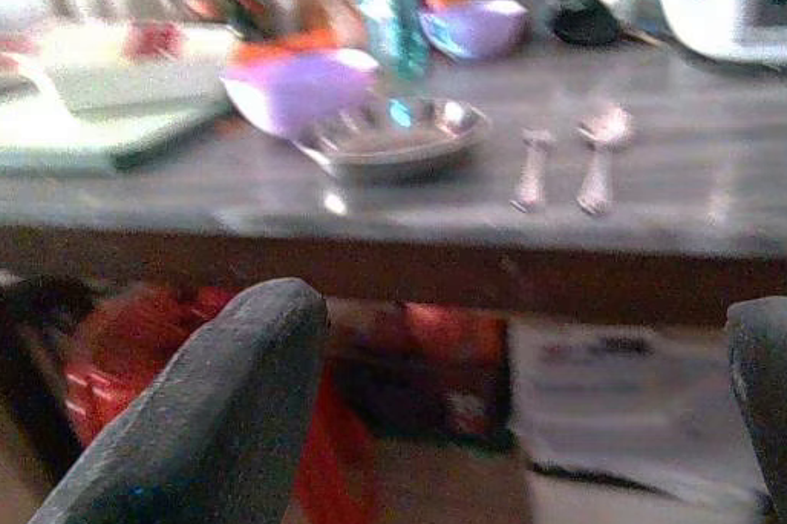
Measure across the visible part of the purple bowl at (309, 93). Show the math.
True size ≈ 12.3 cm
Edges: (238, 107), (372, 82)
Size in pixels = sqrt((372 - 238)^2 + (107 - 82)^2) = 136 px
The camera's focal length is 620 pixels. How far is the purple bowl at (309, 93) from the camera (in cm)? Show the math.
Depth = focal length * true size / size in pixels = 620 * 12.3 / 136 = 56.1 cm
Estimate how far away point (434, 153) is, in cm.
45.7
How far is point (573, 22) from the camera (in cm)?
87.1
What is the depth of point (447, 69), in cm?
83.2
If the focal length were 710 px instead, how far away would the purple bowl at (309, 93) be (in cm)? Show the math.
Depth = focal length * true size / size in pixels = 710 * 12.3 / 136 = 64.2 cm
